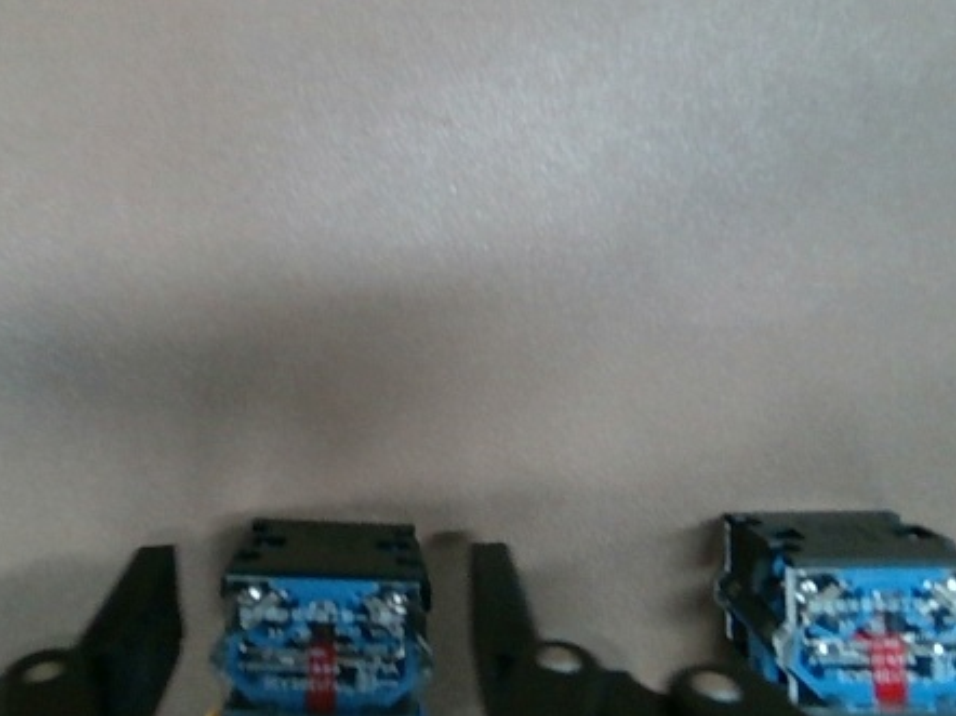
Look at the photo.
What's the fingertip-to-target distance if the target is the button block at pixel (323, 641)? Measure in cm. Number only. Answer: 2.9
